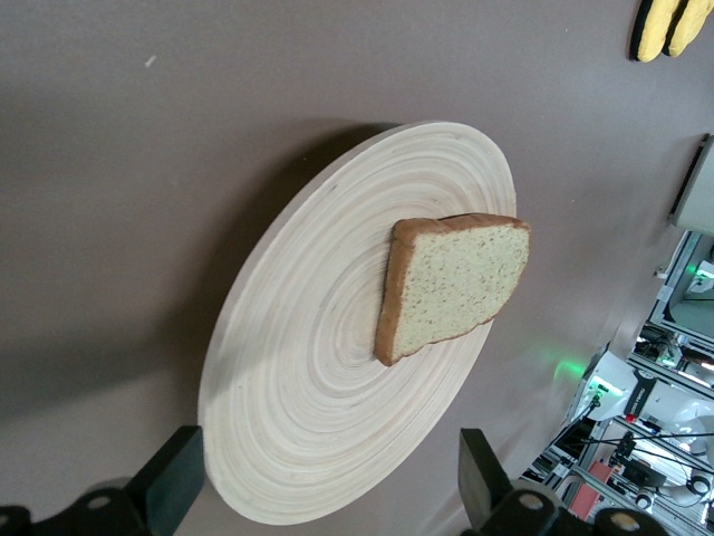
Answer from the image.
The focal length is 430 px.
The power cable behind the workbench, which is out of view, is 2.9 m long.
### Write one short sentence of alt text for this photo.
A slice of bread rests on a round, pale wooden plate between two dark gripper fingers.

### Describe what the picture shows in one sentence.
A robot gripper's view shows a slice of bread on a round plate with a ringed pattern, on a grey-brown surface, with robotic equipment and a yellow and black object off to the right.

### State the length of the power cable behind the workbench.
2.9 m

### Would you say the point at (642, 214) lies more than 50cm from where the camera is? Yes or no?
Yes.

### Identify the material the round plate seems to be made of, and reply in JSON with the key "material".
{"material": "wood"}

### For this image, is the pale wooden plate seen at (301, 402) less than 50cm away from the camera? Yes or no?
Yes.

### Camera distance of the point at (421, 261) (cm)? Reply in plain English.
That's 30.0cm.

